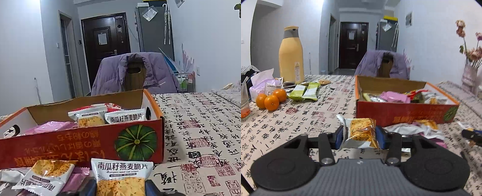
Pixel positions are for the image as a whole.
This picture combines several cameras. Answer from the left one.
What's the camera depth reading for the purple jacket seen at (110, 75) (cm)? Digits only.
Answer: 127
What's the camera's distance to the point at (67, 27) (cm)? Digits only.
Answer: 399
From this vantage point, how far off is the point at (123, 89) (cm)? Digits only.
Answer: 126
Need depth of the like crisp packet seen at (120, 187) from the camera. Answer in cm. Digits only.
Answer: 13
